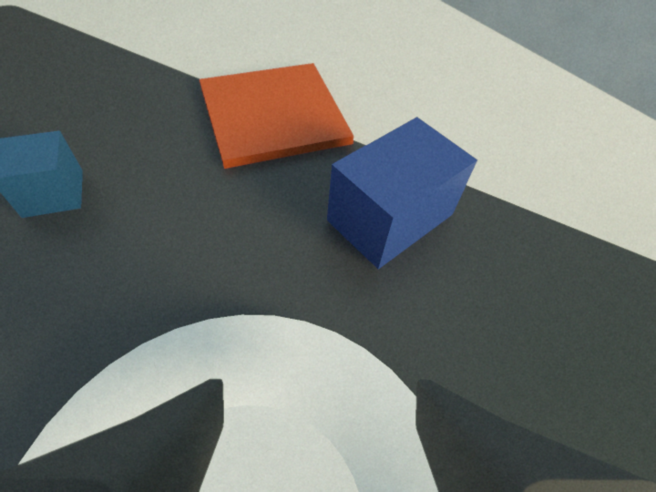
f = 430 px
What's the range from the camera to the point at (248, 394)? Close to 6.7 inches.
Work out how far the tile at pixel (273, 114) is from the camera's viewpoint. About 10.5 inches.
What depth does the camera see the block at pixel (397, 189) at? It's roughly 7.5 inches from the lens.
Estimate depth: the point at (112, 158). It's 9.7 inches away.
